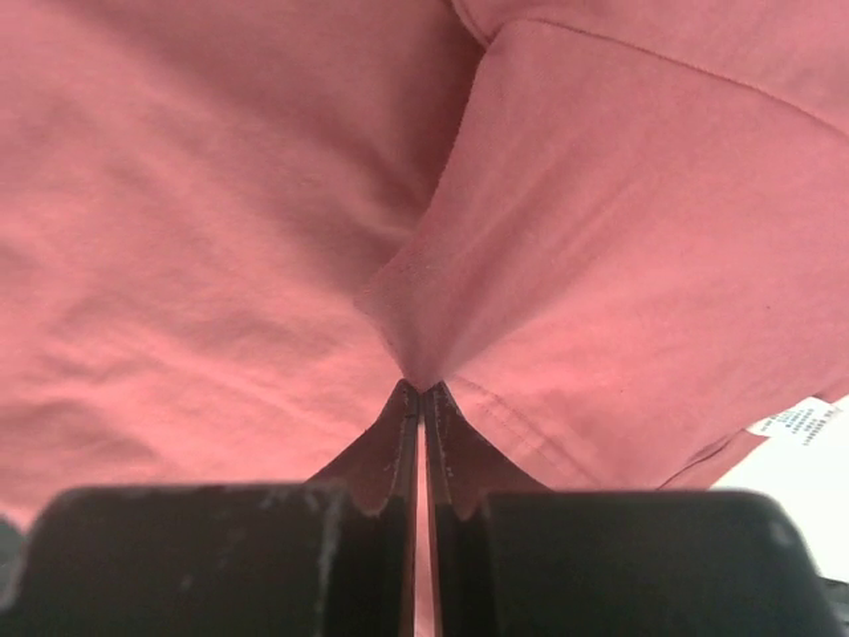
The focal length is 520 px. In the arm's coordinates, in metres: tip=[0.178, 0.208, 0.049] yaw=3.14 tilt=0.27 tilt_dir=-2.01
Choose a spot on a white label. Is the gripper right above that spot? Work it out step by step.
White label: pixel (796, 418)
Spot straight below the gripper: (408, 308)
Gap right in the image ~ 0.181 m
Gap up in the image ~ -0.076 m
Image right, in the arm's axes = (cos(yaw), sin(yaw)) = (cos(3.14), sin(3.14)) = (-1.000, 0.002)
Image up, in the arm's axes = (-sin(yaw), cos(yaw)) = (-0.002, -1.000)
Move = gap right * image right + gap up * image up = 0.181 * (-1.000, 0.002) + (-0.076) * (-0.002, -1.000) = (-0.181, 0.076) m
Target = tip + move = (0.178, 0.208) + (-0.181, 0.076) = (-0.003, 0.284) m
Distance to move = sqrt((-0.181)**2 + 0.076**2) = 0.196 m
Lined up (within 0.02 m)? 0.196 >= 0.02, so no
